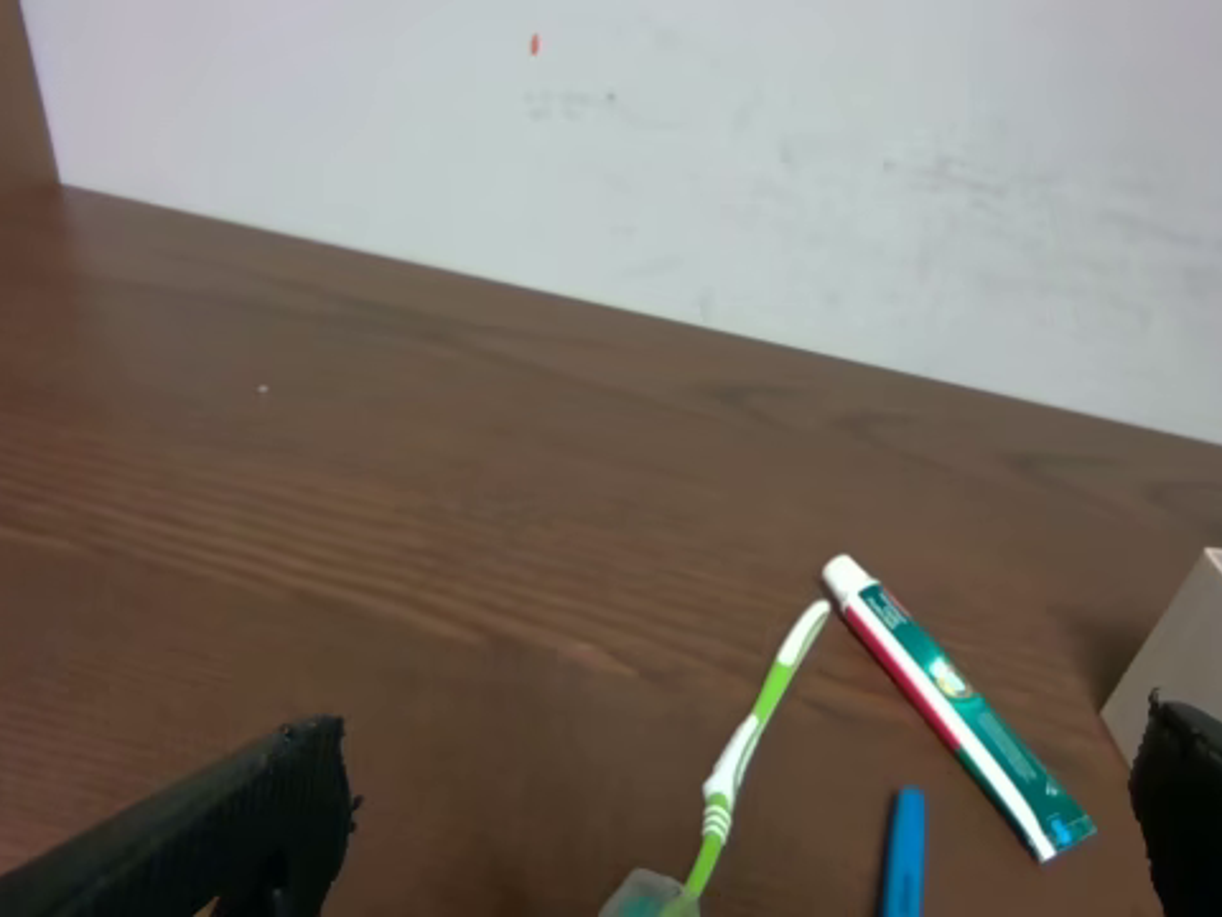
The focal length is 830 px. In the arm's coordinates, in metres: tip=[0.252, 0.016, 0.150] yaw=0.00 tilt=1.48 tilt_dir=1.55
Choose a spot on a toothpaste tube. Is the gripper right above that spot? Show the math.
Toothpaste tube: at (1052, 824)
Where the gripper would land: below the picture
Offset right in the picture ~ 0.152 m
Offset up in the picture ~ 0.117 m
Picture right, in the arm's axes = (cos(yaw), sin(yaw)) = (cos(0.00), sin(0.00)) = (1.000, 0.000)
Picture up, in the arm's axes = (-sin(yaw), cos(yaw)) = (0.000, 1.000)
Move = offset right * picture right + offset up * picture up = 0.152 * (1.000, 0.000) + 0.117 * (0.000, 1.000) = (0.152, 0.117) m
Goal = tip + move = (0.252, 0.016) + (0.152, 0.117) = (0.404, 0.133) m
Length of the move = sqrt(0.152**2 + 0.117**2) = 0.192 m
Lined up (within 0.02 m)? 0.192 >= 0.02, so no
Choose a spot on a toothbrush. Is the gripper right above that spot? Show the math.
Toothbrush: at (724, 785)
Where the gripper would land: below the picture
Offset right in the picture ~ 0.034 m
Offset up in the picture ~ 0.116 m
Picture right, in the arm's axes = (cos(yaw), sin(yaw)) = (cos(0.00), sin(0.00)) = (1.000, 0.000)
Picture up, in the arm's axes = (-sin(yaw), cos(yaw)) = (0.000, 1.000)
Move = offset right * picture right + offset up * picture up = 0.034 * (1.000, 0.000) + 0.116 * (0.000, 1.000) = (0.034, 0.116) m
Goal = tip + move = (0.252, 0.016) + (0.034, 0.116) = (0.286, 0.132) m
Length of the move = sqrt(0.034**2 + 0.116**2) = 0.121 m
Lined up (within 0.02 m)? 0.121 >= 0.02, so no
